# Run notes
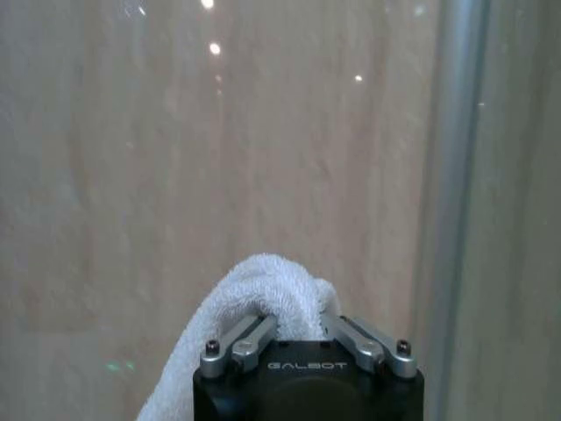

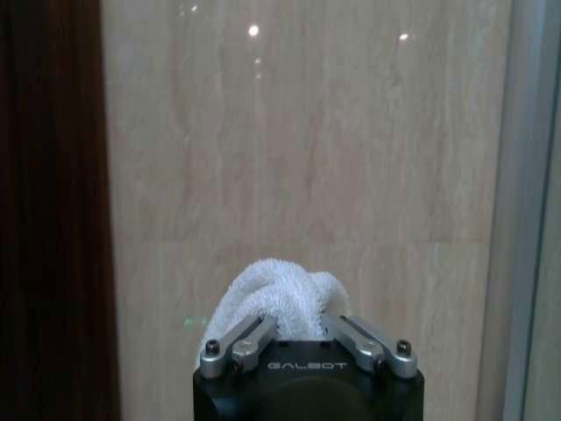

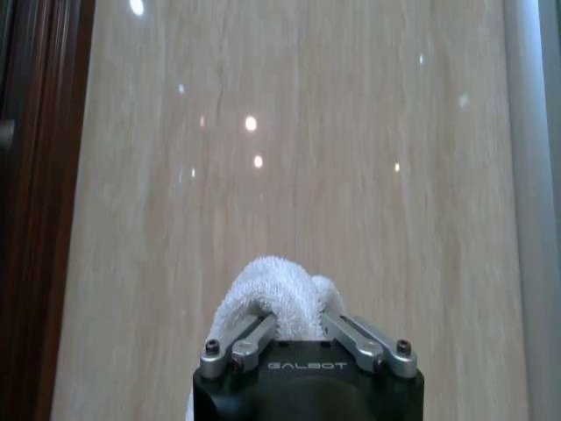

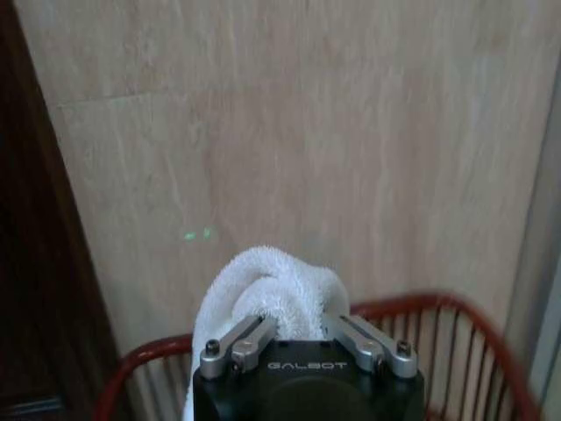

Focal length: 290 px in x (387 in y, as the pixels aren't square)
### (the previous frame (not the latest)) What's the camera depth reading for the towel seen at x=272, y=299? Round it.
I'd estimate 18 cm.

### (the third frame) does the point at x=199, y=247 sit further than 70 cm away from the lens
No

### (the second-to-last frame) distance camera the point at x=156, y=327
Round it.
I'd estimate 30 cm.

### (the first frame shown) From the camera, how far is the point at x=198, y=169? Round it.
34 cm from the camera.

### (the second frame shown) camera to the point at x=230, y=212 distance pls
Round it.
That's 38 cm.

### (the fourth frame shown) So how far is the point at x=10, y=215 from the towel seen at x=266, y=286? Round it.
Looks like 29 cm.

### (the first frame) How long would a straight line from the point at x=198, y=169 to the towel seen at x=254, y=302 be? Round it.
About 20 cm apart.

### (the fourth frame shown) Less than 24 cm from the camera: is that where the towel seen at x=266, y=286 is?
Yes

